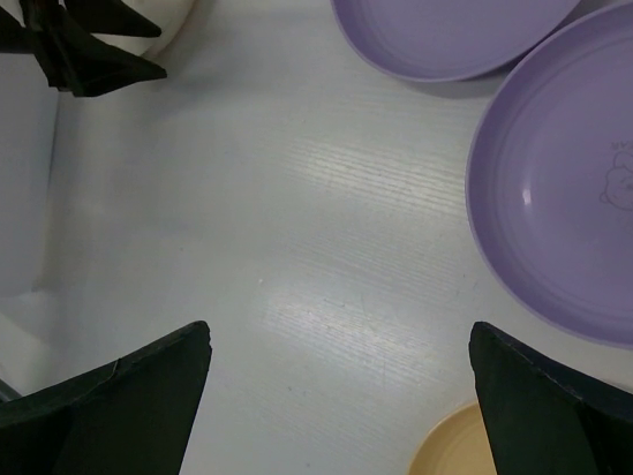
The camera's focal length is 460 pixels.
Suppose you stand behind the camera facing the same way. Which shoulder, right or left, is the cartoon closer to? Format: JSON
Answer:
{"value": "right"}
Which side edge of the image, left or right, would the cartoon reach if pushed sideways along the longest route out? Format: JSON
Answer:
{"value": "left"}
